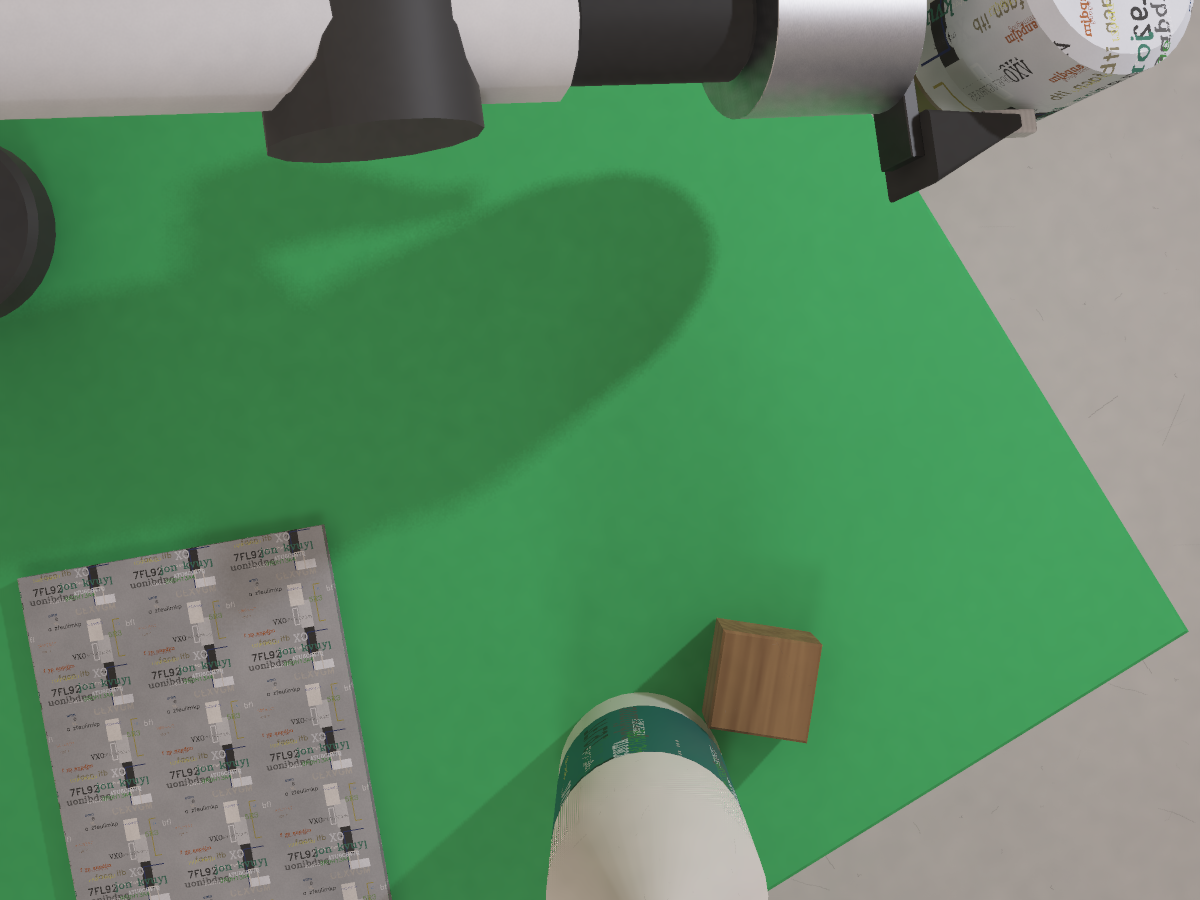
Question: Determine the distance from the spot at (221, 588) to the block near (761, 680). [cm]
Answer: 28.7 cm

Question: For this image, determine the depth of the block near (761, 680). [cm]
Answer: 83.8 cm

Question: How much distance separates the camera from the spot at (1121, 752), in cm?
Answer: 165.2 cm

